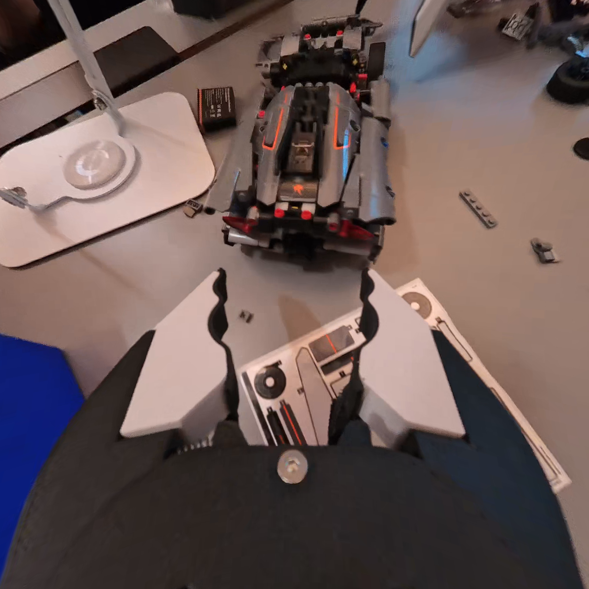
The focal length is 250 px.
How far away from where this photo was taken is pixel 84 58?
0.229 m

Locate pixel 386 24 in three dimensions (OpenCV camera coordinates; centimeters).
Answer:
(11.5, -33.5, 30.7)

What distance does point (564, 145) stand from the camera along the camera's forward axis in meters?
0.227

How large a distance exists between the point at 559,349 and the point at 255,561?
233mm

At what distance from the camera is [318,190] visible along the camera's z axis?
144mm

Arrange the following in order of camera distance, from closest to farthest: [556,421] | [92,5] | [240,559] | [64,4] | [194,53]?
[240,559]
[556,421]
[64,4]
[194,53]
[92,5]

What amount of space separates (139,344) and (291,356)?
119 mm

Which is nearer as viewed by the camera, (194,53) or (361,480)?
(361,480)

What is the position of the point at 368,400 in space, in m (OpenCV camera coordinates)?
(0.021, 0.029, 0.068)

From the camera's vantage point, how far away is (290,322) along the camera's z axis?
0.642ft

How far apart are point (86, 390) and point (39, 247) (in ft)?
0.498

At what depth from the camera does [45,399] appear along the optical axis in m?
0.153

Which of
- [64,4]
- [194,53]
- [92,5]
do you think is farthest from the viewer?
[92,5]

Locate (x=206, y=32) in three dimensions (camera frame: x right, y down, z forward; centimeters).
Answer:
(-12.0, -35.5, 33.5)

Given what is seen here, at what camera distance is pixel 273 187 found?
5.85 inches

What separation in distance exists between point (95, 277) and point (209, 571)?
0.257 m

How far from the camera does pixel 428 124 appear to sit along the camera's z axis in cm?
24.9

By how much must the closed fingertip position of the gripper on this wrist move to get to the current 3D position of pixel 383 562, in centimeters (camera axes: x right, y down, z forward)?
(1.4, 5.7, -11.3)

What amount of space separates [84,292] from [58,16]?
0.226m

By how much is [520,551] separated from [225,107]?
0.354 metres

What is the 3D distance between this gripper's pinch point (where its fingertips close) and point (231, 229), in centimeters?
6.3

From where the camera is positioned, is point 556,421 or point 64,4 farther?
point 64,4

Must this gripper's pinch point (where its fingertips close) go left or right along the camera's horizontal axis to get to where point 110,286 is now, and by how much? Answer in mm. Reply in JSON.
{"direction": "left", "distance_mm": 164}

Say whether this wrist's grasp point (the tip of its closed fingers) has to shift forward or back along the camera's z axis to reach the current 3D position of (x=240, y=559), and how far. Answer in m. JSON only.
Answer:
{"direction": "back", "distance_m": 0.113}

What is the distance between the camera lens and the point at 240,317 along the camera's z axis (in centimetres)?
19.8

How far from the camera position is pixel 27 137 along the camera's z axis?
0.299m

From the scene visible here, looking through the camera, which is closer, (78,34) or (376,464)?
(376,464)
